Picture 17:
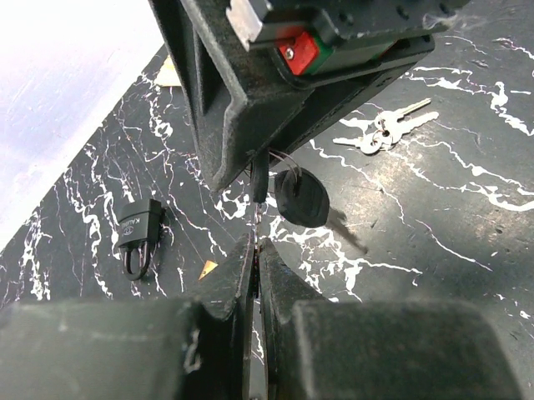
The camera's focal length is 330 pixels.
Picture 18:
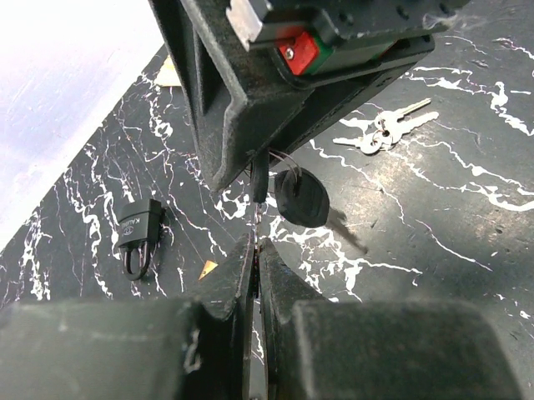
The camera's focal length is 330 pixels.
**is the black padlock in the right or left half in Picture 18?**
left

